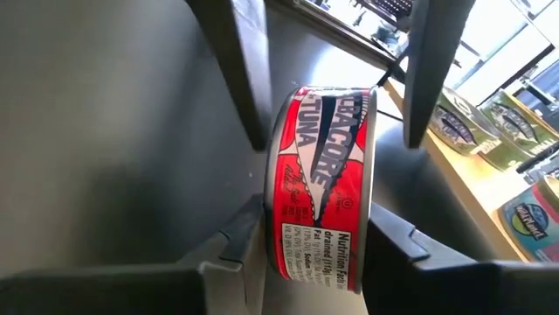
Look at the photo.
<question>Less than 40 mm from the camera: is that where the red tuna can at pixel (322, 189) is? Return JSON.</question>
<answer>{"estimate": false}</answer>
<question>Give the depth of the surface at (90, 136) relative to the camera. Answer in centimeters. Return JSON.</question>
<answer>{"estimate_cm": 14.7}</answer>
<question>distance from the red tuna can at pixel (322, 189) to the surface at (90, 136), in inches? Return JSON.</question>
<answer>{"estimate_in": 5.1}</answer>
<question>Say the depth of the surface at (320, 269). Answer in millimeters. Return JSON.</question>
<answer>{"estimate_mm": 90}</answer>
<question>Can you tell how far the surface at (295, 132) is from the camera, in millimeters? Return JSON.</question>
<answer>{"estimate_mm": 91}</answer>
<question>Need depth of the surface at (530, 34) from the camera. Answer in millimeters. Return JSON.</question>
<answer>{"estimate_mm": 3106}</answer>
